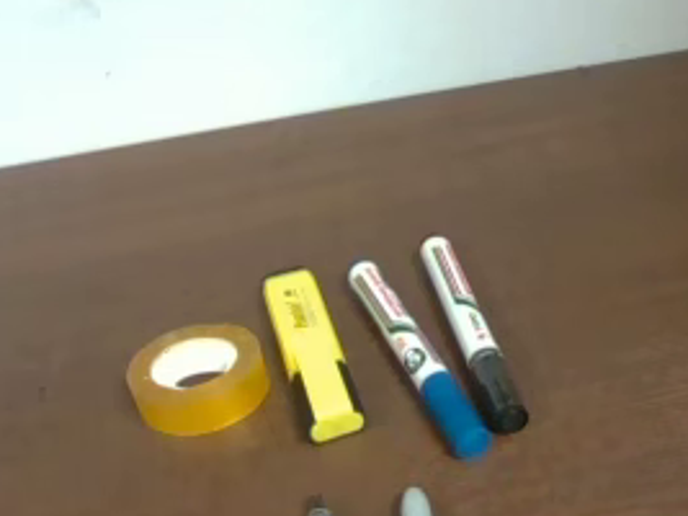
Not the length, the width: how wide is the tape roll at column 199, row 383? Answer in a sentence.
Answer:
A grasp on the tape roll at column 199, row 383 requires a jaw opening of about 5.6 centimeters.
Give the depth of the tape roll at column 199, row 383 relative to the camera. Answer in a sentence.
Answer:
The tape roll at column 199, row 383 lies at roughly 36.3 centimeters from the camera.
